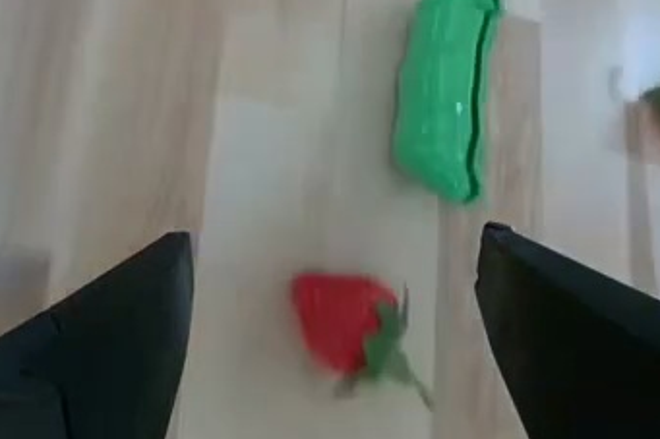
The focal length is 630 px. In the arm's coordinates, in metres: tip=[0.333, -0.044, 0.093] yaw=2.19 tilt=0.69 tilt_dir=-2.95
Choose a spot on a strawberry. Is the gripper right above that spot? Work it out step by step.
Strawberry: at (345, 325)
Going straight down, the gripper lands at: (206, 285)
Gap right in the picture ~ 0.037 m
Gap up in the picture ~ -0.013 m
Picture right, in the arm's axes = (cos(yaw), sin(yaw)) = (cos(2.19), sin(2.19)) = (-0.580, 0.814)
Picture up, in the arm's axes = (-sin(yaw), cos(yaw)) = (-0.814, -0.580)
Move = gap right * picture right + gap up * picture up = 0.037 * (-0.580, 0.814) + (-0.013) * (-0.814, -0.580) = (-0.011, 0.038) m
New position = tip + move = (0.333, -0.044) + (-0.011, 0.038) = (0.322, -0.006) m
Length of the move = sqrt((-0.011)**2 + 0.038**2) = 0.040 m
Lined up (within 0.02 m)? 0.040 >= 0.02, so no
